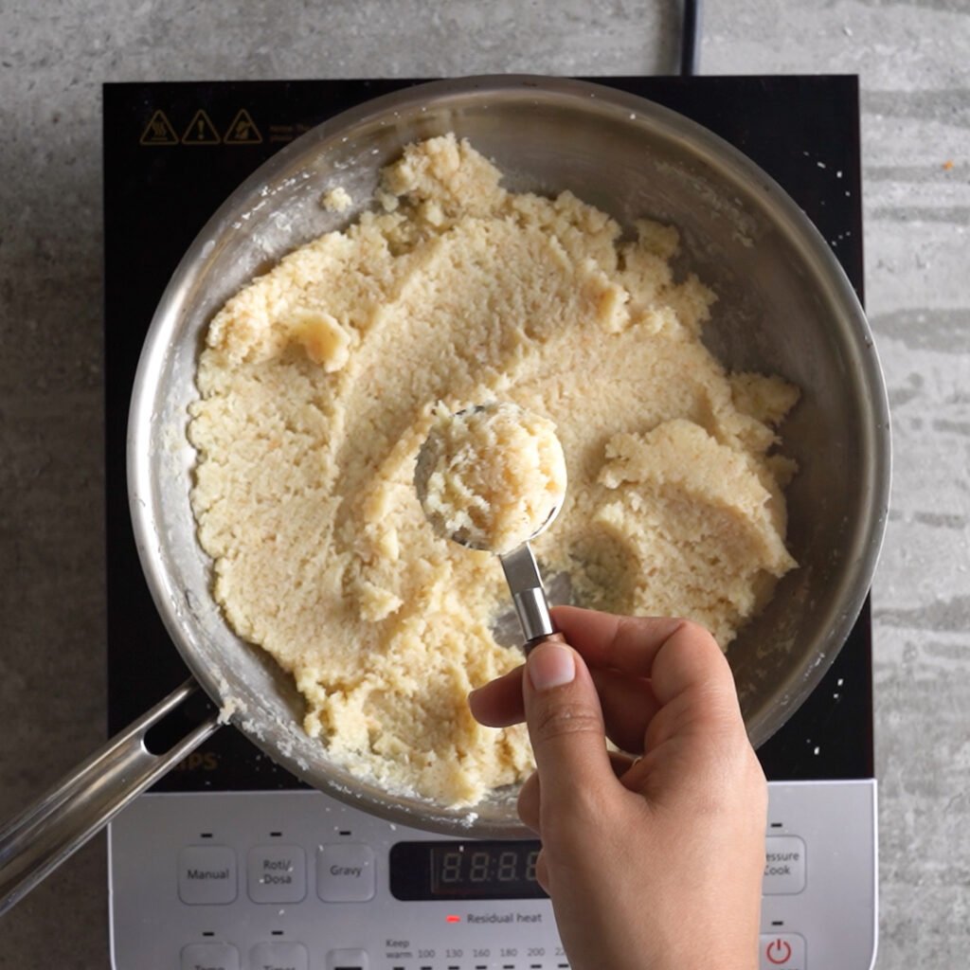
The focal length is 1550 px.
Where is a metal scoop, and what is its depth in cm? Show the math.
Pixel: (511, 560)
Opposite edges: (428, 436), (552, 634)
Apparent size = √((552 − 428)² + (634 − 436)²) = 234 px
Real size ≈ 6.4 cm
Distance = focal length × real size / apparent size = 1550 × 6.4 / 234 = 42.4 cm
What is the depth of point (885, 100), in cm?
50.9
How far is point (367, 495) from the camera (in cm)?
46.1
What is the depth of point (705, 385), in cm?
46.8
